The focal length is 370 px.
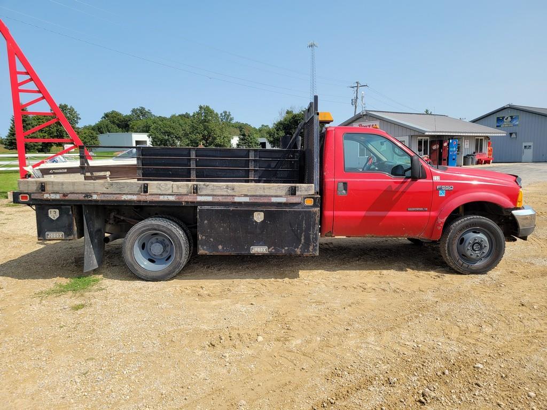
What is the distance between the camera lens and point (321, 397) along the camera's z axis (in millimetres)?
2803

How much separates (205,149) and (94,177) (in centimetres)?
186

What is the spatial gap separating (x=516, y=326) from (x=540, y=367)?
77 centimetres

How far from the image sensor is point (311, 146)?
205 inches

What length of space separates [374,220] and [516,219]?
2167mm

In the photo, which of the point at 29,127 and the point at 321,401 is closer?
the point at 321,401

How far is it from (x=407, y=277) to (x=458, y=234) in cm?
98

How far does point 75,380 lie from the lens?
2994 mm

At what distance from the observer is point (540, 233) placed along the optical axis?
8.06m

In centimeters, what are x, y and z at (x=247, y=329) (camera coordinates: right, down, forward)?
(-28, 132, 387)

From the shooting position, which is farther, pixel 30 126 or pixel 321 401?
pixel 30 126

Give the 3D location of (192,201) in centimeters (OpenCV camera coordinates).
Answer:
(-112, -5, 507)

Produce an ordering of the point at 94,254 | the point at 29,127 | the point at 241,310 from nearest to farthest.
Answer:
the point at 241,310 < the point at 94,254 < the point at 29,127

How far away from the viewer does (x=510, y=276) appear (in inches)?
213

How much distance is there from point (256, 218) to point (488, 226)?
3.42 metres

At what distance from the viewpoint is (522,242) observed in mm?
7473

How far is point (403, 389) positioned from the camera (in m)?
2.88

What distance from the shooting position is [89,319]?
13.4 feet

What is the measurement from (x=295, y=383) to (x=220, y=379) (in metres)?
0.62

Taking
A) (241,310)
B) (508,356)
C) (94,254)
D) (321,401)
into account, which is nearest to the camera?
(321,401)

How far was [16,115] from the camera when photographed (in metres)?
10.6

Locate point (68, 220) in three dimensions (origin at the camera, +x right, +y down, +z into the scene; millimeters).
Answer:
(-2909, 216, 5180)

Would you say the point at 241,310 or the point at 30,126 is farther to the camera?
the point at 30,126
